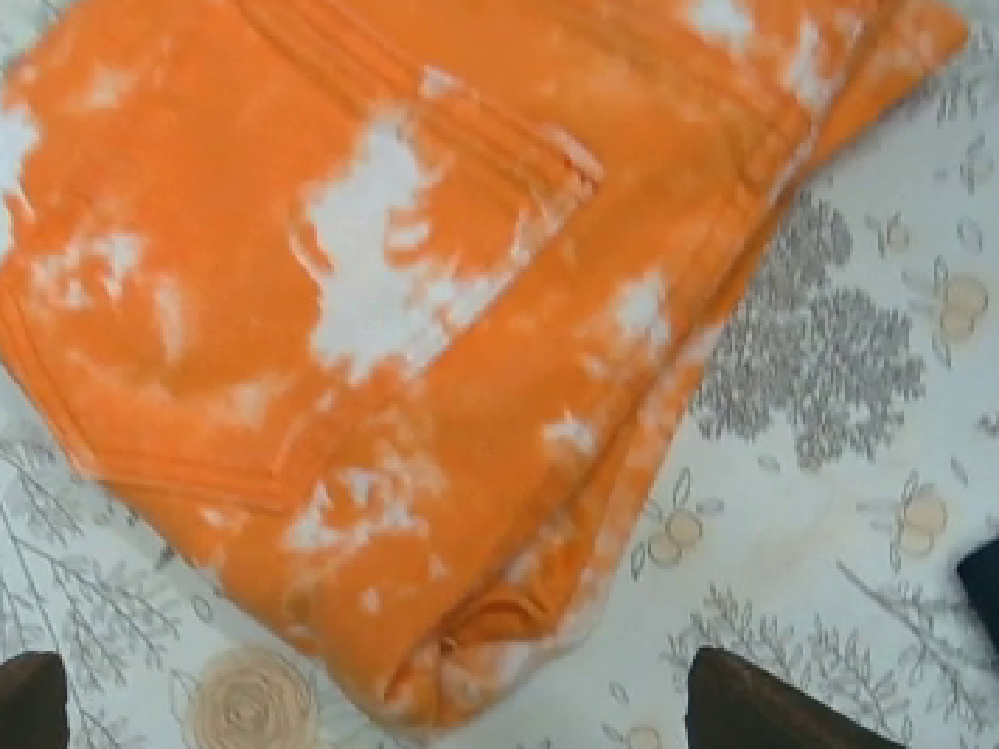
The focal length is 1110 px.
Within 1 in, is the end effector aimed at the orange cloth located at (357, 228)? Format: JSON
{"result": false}
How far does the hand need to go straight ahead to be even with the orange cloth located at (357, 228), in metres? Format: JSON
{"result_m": 0.181}
